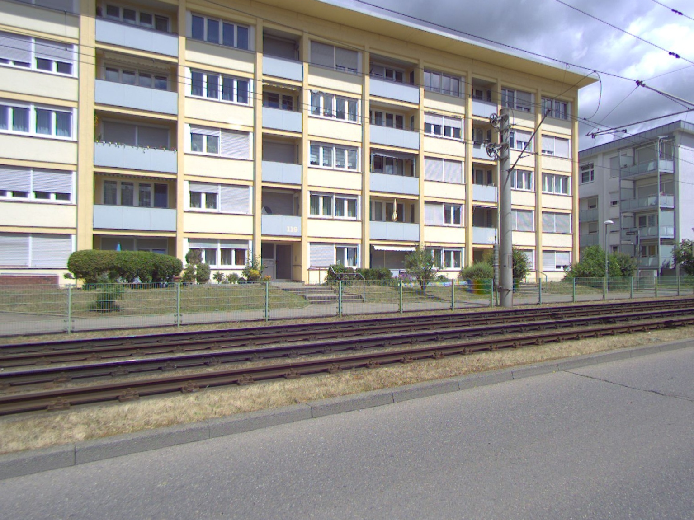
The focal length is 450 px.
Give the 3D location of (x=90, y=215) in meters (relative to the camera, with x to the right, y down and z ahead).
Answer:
(-11.04, -1.84, 18.64)

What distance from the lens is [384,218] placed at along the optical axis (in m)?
25.6

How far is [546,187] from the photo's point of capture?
32.5 m

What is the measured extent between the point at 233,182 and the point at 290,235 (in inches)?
151

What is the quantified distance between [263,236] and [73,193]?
8.54 meters

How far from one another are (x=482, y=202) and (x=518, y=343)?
21.2m

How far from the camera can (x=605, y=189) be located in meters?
48.0

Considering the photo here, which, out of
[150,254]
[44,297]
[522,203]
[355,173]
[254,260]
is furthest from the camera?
[522,203]

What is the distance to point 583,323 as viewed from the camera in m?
12.9

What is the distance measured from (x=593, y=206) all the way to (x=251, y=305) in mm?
45424

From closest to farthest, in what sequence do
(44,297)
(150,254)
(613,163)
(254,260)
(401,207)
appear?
1. (44,297)
2. (150,254)
3. (254,260)
4. (401,207)
5. (613,163)

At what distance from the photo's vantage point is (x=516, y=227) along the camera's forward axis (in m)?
30.8

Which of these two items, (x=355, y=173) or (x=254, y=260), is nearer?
(x=254, y=260)

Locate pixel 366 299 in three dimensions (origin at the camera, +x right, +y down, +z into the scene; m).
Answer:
(0.80, 1.57, 18.35)

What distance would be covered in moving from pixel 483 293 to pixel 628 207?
29.8 metres

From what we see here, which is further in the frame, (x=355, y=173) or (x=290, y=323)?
(x=355, y=173)

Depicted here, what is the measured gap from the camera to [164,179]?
21.2m

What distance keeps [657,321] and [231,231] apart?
17.2 meters

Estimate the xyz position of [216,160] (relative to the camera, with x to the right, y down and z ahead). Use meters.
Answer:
(-6.37, -4.65, 21.39)

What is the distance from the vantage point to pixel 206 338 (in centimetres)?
903

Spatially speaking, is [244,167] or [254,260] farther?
[244,167]

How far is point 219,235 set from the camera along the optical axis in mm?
21563

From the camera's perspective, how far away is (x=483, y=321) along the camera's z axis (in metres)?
13.4
